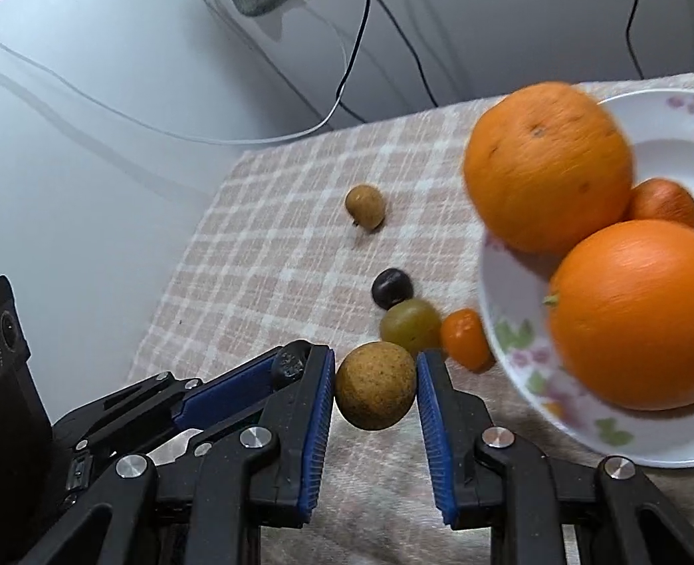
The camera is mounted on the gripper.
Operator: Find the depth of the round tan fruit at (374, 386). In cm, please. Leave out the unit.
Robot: 11.2
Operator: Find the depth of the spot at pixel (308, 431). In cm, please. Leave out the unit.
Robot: 8.4
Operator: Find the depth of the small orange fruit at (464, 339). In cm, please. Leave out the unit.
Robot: 18.1
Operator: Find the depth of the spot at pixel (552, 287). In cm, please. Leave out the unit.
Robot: 12.5
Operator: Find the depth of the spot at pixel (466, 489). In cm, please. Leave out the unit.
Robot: 6.9
